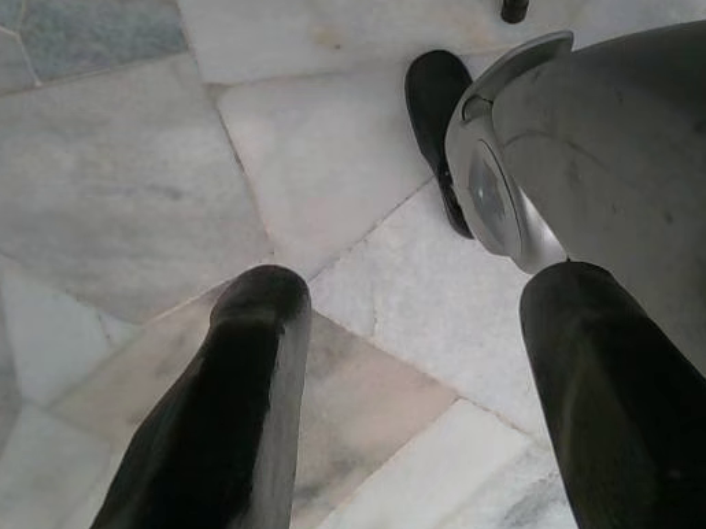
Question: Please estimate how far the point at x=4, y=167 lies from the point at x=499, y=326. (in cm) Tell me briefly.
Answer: Measured point to point, the point at x=4, y=167 and the point at x=499, y=326 are 58.9 centimeters apart.

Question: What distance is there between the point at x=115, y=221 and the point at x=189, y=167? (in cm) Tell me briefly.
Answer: distance from the point at x=115, y=221 to the point at x=189, y=167 is roughly 11.1 centimeters

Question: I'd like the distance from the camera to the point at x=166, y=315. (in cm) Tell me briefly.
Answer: Measured from the camera, the point at x=166, y=315 is 67.1 centimeters away.

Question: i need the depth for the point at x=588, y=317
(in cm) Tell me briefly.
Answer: In this image, the depth of the point at x=588, y=317 is roughly 7.8 centimeters.

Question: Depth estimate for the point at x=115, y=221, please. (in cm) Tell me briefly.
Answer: The distance from the camera to the point at x=115, y=221 is 64.2 centimeters.

